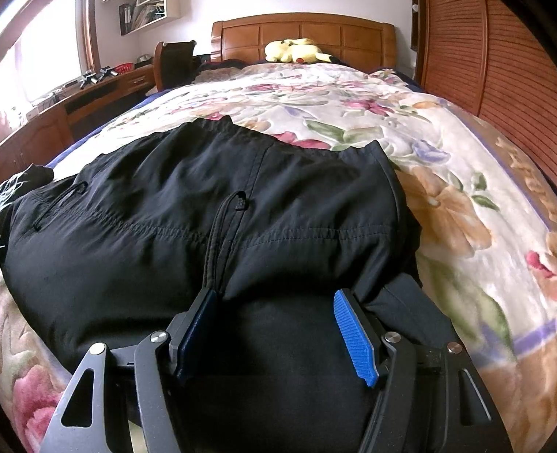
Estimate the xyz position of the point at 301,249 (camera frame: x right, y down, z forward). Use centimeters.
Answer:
(1.3, 1.3, 12.7)

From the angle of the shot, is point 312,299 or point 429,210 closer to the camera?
point 312,299

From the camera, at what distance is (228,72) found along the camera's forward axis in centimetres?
118.6

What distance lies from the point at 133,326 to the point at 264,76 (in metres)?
1.337

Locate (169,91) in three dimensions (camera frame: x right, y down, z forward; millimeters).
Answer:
(-545, -688, 896)

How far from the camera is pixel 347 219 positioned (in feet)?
0.453

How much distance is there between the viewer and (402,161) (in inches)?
10.62

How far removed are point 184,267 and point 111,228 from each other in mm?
81

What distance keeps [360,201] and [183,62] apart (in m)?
1.574

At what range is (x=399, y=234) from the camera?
129mm

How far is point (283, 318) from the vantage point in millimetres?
115

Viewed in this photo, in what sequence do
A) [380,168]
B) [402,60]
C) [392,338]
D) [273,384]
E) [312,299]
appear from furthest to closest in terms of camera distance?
[402,60] → [380,168] → [312,299] → [273,384] → [392,338]

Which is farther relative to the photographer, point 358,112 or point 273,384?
point 358,112

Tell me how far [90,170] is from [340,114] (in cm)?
45.5

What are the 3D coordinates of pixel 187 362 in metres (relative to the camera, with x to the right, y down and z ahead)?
(-0.031, 0.046, 0.063)

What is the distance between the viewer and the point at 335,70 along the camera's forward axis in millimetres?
1064

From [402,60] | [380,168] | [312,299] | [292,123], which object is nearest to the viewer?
[312,299]

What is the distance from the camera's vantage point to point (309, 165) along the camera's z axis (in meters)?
0.192

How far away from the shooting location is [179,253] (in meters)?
0.134

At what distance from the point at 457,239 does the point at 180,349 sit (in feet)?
0.758

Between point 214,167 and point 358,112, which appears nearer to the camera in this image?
point 214,167

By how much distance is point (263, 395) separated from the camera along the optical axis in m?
0.083

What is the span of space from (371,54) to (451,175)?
1553 mm
